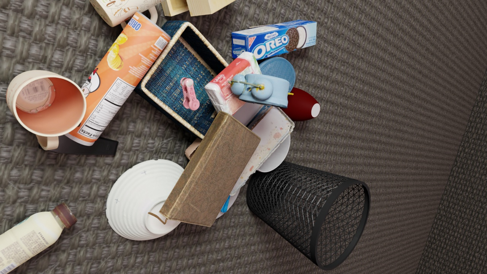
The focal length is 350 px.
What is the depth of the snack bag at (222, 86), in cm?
65.9
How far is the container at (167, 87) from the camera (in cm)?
65.2
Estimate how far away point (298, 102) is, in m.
0.855
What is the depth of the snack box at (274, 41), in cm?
78.7
